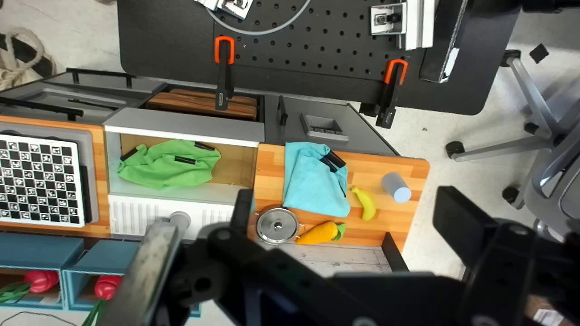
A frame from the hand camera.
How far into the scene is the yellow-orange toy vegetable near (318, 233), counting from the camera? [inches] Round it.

32

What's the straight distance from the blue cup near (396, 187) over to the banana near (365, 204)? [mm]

86

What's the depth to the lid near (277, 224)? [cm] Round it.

79

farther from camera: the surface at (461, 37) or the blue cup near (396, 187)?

blue cup near (396, 187)

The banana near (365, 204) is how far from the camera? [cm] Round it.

75

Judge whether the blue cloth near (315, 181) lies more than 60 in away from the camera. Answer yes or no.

no

